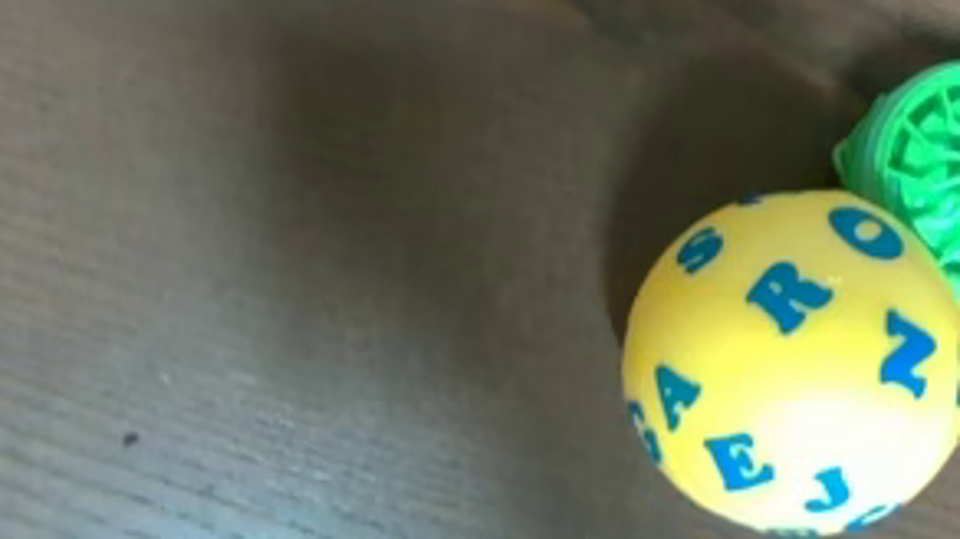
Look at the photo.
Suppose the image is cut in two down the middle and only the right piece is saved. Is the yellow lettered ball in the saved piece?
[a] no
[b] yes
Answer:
b
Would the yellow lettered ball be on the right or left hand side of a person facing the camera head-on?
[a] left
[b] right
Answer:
a
